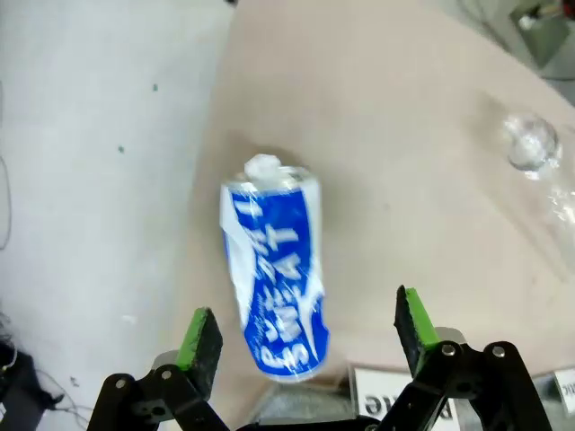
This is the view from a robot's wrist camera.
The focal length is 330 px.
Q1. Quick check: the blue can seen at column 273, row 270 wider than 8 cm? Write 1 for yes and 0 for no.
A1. 0

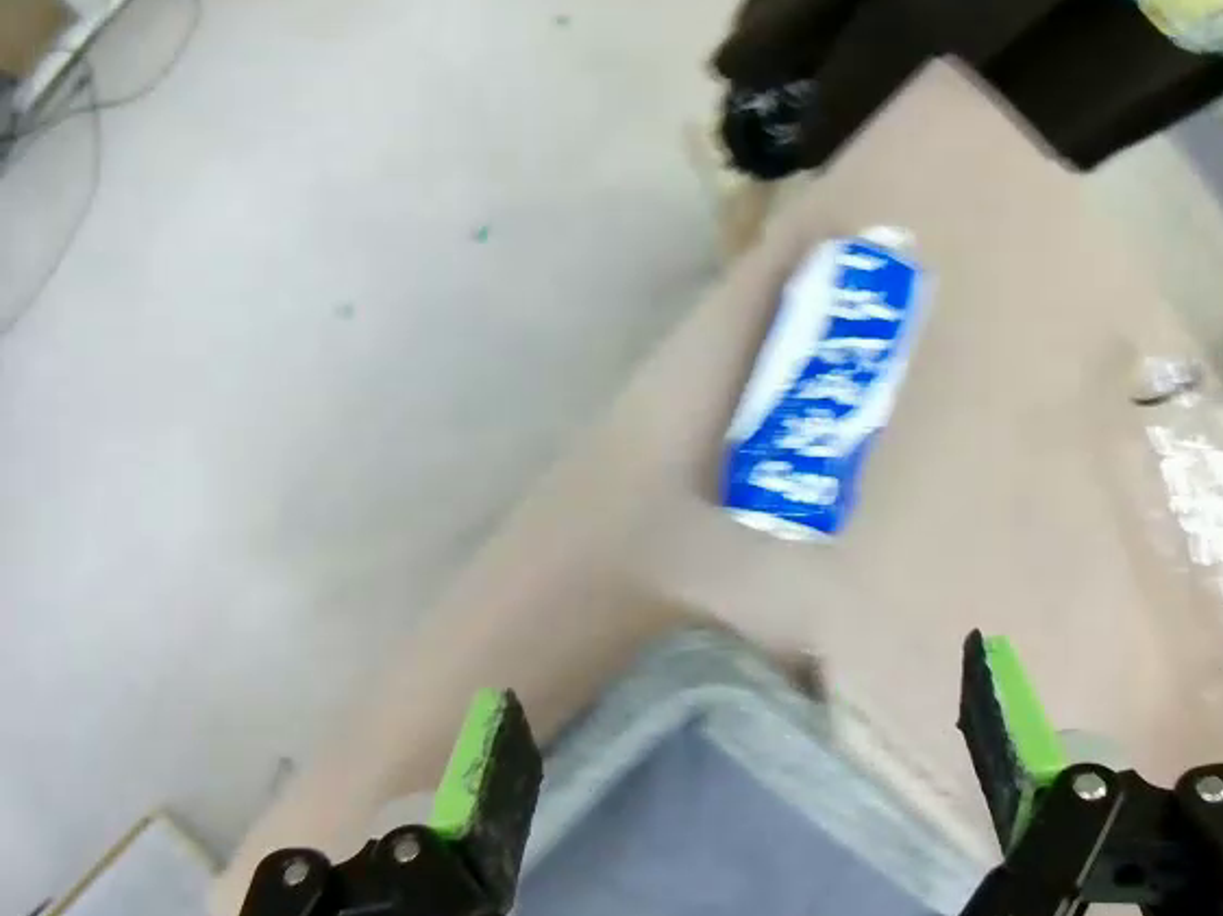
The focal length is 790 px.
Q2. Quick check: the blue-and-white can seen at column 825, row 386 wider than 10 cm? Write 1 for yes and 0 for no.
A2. 0

